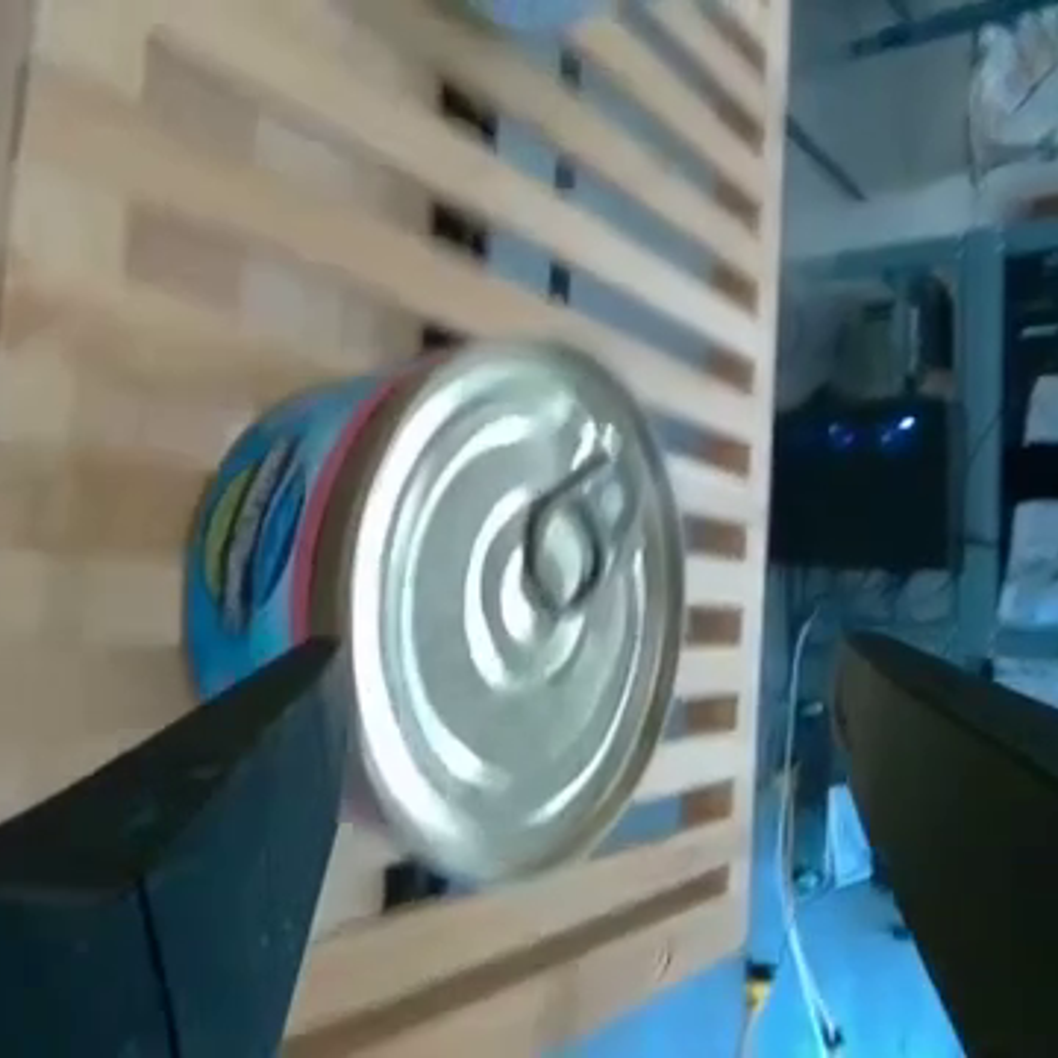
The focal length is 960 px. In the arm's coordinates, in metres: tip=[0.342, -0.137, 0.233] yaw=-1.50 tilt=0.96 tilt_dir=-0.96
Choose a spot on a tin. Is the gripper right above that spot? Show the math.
Tin: at (439, 524)
Going straight down, the gripper lands at: (387, 672)
Offset right in the picture ≈ 0.010 m
Offset up in the picture ≈ 0.020 m
Picture right, in the arm's axes = (cos(yaw), sin(yaw)) = (cos(-1.50), sin(-1.50)) = (0.071, -0.997)
Picture up, in the arm's axes = (-sin(yaw), cos(yaw)) = (0.997, 0.071)
Move = offset right * picture right + offset up * picture up = 0.010 * (0.071, -0.997) + 0.020 * (0.997, 0.071) = (0.021, -0.009) m
Target = tip + move = (0.342, -0.137) + (0.021, -0.009) = (0.363, -0.146) m
Distance to move = sqrt(0.021^2 + (-0.009)^2) = 0.023 m
Lined up (within 0.02 m)? 0.023 >= 0.02, so no
